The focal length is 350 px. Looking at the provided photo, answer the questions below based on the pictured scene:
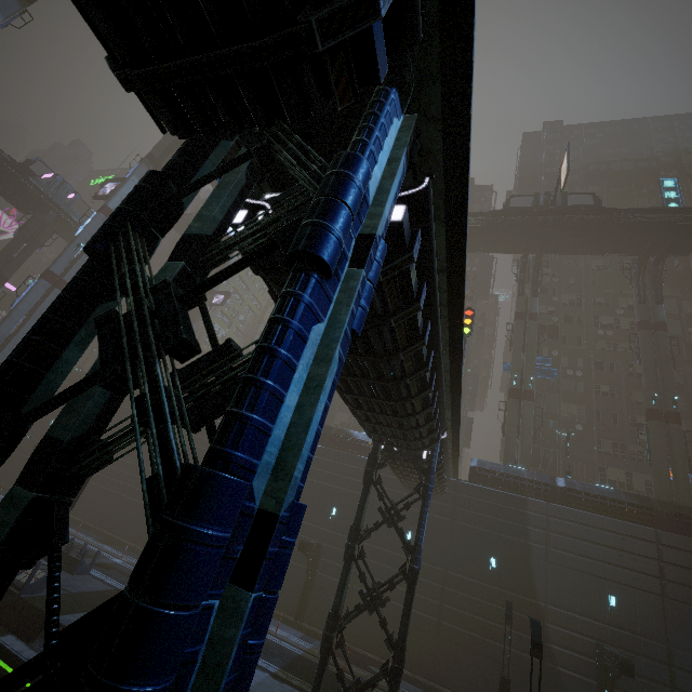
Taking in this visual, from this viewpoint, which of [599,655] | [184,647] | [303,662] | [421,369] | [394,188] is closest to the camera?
[184,647]

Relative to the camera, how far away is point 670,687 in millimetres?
18672

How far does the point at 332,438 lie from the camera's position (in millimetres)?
30906

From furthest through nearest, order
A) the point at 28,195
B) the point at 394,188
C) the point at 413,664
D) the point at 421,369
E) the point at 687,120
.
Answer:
the point at 687,120 → the point at 28,195 → the point at 413,664 → the point at 421,369 → the point at 394,188

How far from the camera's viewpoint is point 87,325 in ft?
11.9

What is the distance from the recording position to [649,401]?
29375 millimetres

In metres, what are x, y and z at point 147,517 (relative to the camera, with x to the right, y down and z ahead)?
(-1.15, 0.99, 2.00)

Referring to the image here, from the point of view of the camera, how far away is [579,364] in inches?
1539

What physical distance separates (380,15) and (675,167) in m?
70.1

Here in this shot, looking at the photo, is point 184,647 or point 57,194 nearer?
point 184,647

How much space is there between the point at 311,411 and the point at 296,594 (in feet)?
93.7

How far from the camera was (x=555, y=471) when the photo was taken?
33281mm

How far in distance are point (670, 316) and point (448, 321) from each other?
149ft

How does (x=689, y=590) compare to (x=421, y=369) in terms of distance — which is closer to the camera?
(x=421, y=369)

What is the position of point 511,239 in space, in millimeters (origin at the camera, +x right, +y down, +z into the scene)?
(18063, -11591, 37656)

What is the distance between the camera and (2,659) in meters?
12.2

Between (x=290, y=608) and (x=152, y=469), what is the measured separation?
2909cm

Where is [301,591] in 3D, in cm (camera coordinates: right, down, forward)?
(-328, 1796, 2527)

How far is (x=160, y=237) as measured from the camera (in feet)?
14.2

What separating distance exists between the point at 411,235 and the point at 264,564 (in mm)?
4977

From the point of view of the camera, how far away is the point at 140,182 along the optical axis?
4156 mm

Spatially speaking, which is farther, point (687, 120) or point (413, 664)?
point (687, 120)

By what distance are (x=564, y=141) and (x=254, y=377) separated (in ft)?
250
